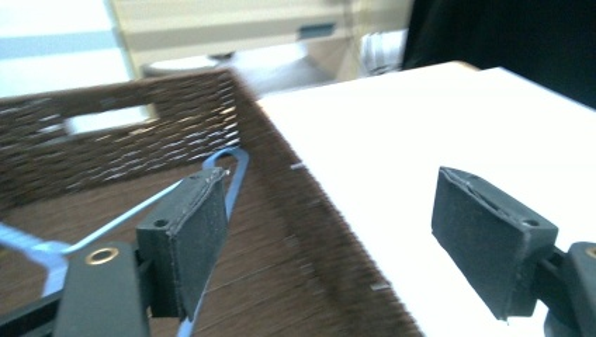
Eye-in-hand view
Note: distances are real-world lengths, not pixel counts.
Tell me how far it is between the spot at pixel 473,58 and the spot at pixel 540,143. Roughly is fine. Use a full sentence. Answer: As the crow flies, the spot at pixel 473,58 to the spot at pixel 540,143 is 97 centimetres.
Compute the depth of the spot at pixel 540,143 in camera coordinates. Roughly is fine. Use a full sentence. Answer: The range from the camera to the spot at pixel 540,143 is 47 centimetres.
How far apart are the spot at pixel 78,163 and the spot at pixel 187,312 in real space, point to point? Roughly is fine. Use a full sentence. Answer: The distance of the spot at pixel 78,163 from the spot at pixel 187,312 is about 34 centimetres.
